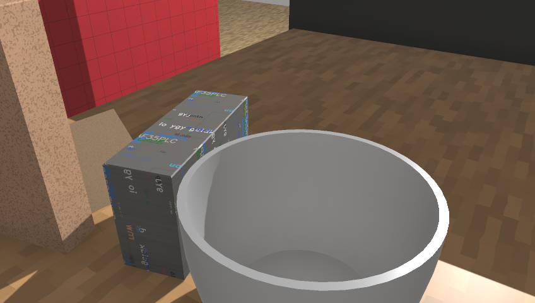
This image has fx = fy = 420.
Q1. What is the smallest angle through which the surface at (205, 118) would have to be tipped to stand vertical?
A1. 90 degrees.

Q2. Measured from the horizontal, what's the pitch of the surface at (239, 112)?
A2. 89 degrees.

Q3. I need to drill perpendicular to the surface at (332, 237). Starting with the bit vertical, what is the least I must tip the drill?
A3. 66 degrees.

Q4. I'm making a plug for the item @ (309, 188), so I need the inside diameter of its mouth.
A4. 5.5 inches.

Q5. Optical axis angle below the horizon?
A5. 30 degrees.

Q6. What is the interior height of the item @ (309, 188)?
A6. 3.7 inches.

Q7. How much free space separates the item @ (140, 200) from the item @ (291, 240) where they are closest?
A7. 0.4 inches.

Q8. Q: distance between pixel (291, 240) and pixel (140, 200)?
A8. 4.7 inches.

